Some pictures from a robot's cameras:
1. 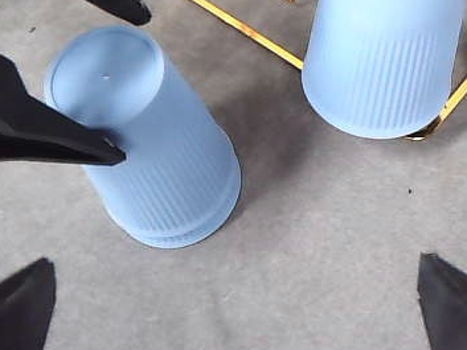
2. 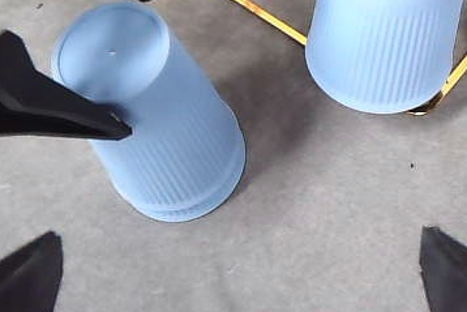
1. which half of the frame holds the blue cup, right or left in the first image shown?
left
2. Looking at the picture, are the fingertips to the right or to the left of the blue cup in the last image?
right
